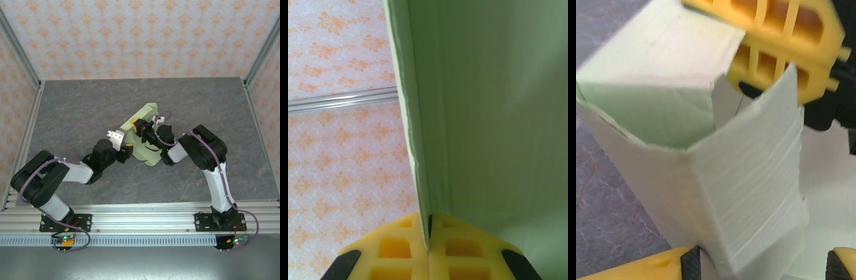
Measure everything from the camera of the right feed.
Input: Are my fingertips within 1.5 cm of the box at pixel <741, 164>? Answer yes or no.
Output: No
